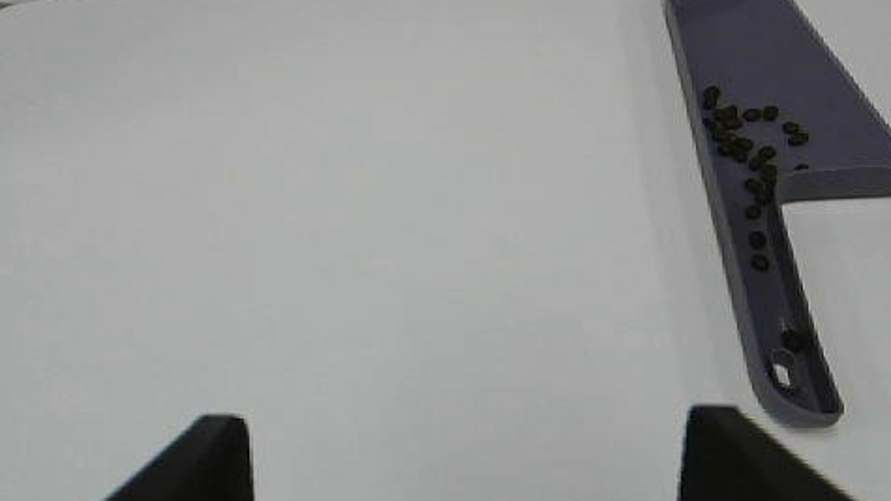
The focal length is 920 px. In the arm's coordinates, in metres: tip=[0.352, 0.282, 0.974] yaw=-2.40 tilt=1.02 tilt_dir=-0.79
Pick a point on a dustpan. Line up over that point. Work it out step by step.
Dustpan: pixel (783, 143)
Going straight down, the gripper lands: below the picture
Error right in the picture ≈ 0.166 m
Error up in the picture ≈ 0.301 m
Picture right, in the arm's axes = (cos(yaw), sin(yaw)) = (cos(-2.40), sin(-2.40)) = (-0.737, -0.675)
Picture up, in the arm's axes = (-sin(yaw), cos(yaw)) = (0.675, -0.737)
Move = error right * picture right + error up * picture up = 0.166 * (-0.737, -0.675) + 0.301 * (0.675, -0.737) = (0.081, -0.334) m
Goal = tip + move = (0.352, 0.282) + (0.081, -0.334) = (0.433, -0.052) m
Distance to move = sqrt(0.081^2 + (-0.334)^2) = 0.344 m
Lined up already (within 0.02 m)? 0.344 >= 0.02, so no
